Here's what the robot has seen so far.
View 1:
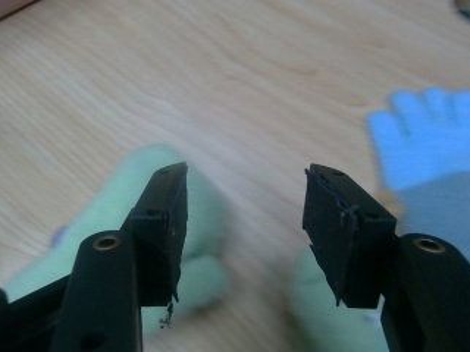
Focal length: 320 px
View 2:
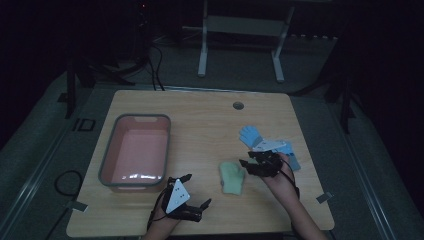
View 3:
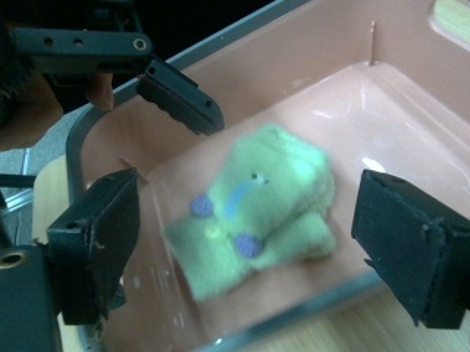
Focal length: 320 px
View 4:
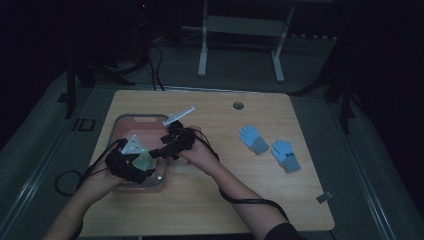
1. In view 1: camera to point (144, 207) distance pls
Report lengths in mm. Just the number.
75
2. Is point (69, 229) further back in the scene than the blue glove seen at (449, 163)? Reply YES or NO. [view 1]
NO
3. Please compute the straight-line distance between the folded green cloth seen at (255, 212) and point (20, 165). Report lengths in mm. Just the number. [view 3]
1526
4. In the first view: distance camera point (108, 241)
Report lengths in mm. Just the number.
70
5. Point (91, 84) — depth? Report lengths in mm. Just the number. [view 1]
220
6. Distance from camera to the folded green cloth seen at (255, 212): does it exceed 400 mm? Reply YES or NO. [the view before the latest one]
NO
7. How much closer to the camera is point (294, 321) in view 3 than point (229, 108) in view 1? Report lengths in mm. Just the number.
94
